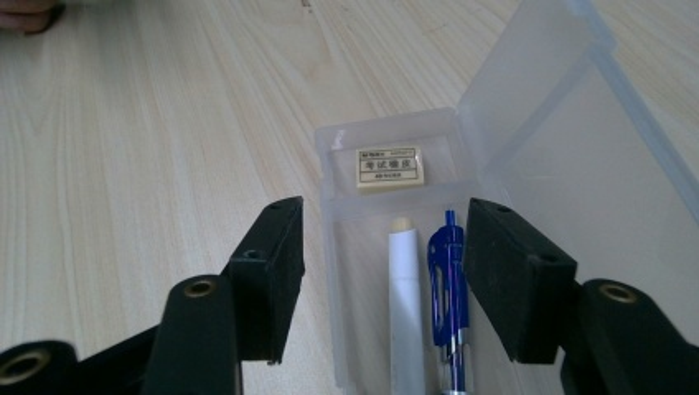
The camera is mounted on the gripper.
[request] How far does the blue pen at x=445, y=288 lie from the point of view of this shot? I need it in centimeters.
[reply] 14.8 cm.
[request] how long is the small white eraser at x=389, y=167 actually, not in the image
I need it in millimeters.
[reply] 32 mm.
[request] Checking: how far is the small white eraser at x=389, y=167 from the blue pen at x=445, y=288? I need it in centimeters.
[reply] 6.2 cm.
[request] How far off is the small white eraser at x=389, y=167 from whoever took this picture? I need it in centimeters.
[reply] 17.4 cm.
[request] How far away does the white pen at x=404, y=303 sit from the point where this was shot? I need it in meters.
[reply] 0.146 m.
